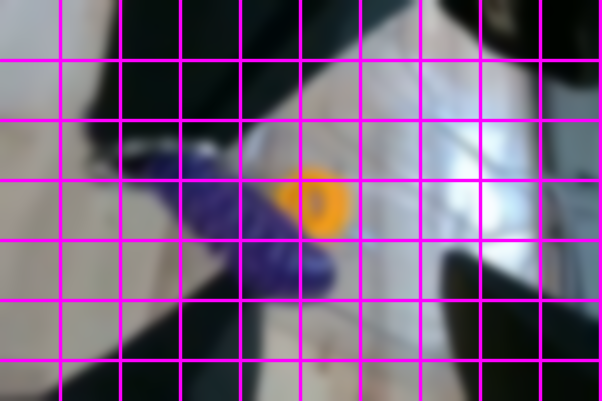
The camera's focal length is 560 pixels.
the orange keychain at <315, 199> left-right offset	0.9 cm left.
